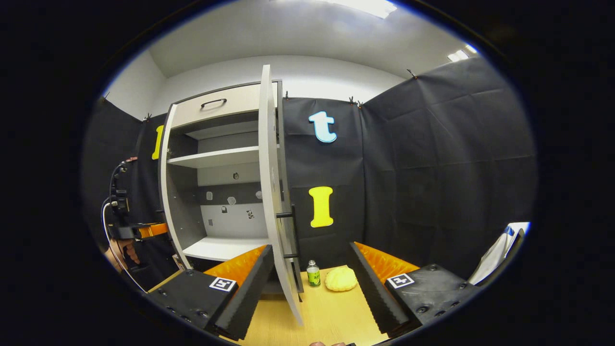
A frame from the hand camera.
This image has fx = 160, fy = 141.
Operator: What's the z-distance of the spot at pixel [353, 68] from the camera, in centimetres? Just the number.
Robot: 125.8
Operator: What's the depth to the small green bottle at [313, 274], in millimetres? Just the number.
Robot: 615
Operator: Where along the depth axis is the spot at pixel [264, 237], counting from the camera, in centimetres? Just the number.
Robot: 74.1
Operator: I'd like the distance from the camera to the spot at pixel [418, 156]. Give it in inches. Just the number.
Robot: 28.2
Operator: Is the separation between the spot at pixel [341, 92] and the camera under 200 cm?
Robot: Yes
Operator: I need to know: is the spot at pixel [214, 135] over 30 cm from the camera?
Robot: Yes
